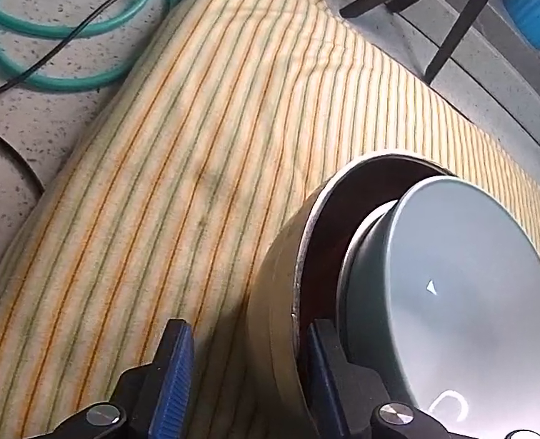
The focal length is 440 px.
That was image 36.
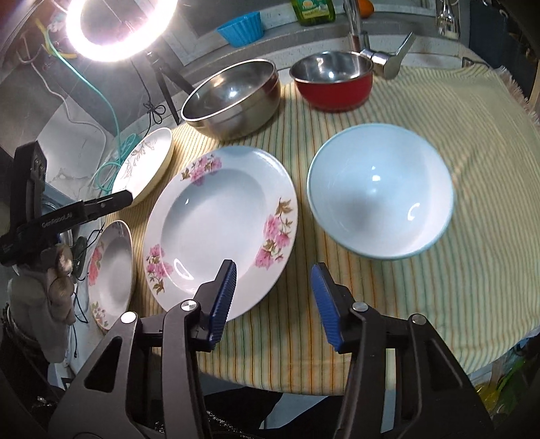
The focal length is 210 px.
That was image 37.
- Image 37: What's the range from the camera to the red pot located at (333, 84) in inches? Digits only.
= 7.5
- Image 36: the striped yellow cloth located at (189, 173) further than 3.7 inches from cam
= Yes
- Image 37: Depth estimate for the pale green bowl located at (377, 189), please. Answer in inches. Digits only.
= 6.9
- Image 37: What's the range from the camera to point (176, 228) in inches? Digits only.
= 9.7
